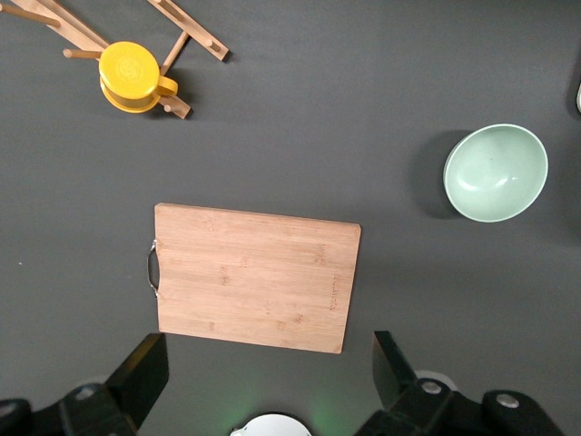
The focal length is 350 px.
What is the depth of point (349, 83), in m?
0.505
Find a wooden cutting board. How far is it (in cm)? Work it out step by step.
Position in the image: (249, 277)
Opposite edges: (159, 267), (350, 289)
Span in pixels = √((350 - 159)² + (289 - 267)²) = 192 px
Actual span ≈ 32.5 cm
Distance = focal length × actual span / span in pixels = 350 × 32.5 / 192 = 59.2 cm
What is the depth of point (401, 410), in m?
0.092
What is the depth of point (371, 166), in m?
0.537
